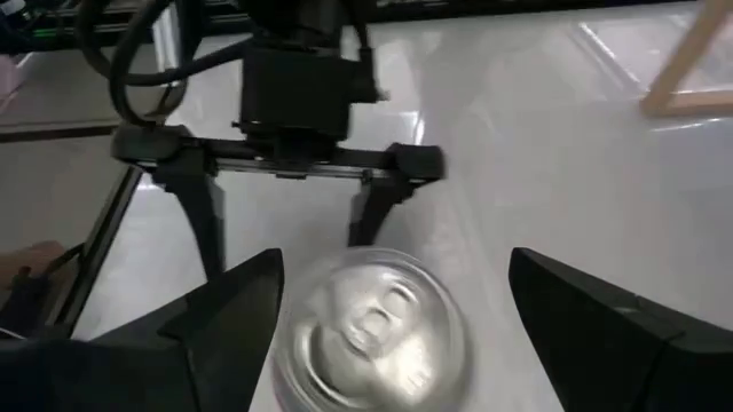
Looking through the camera, the point at (127,191) is about 0.325 meters away.
Along the camera's viewing axis, the point at (348,96) is 0.162 meters out.
The camera depth at the silver can @ (376,332) is 0.168 meters.
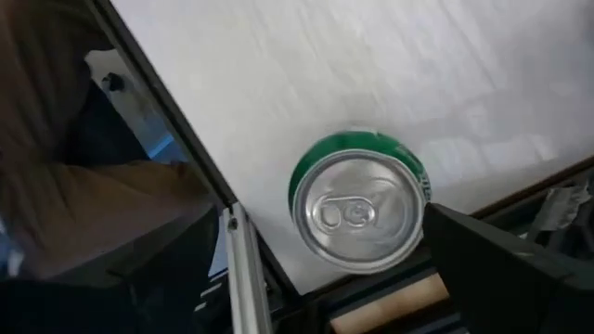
Looking through the camera, the point at (275,205) is about 0.264 meters away.
Along the camera's viewing axis, the point at (56,254) is 0.533 meters out.
The camera depth at the point at (445,295) is 0.245 meters.
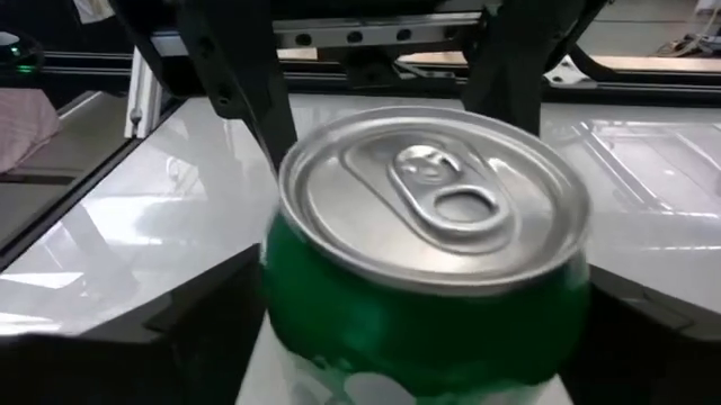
Looking through the camera, the can @ (428,248) is about 0.074 meters away.
Along the camera's viewing axis, the point at (561,339) is 0.072 meters out.
The camera depth at the point at (53,150) is 1.580 meters.
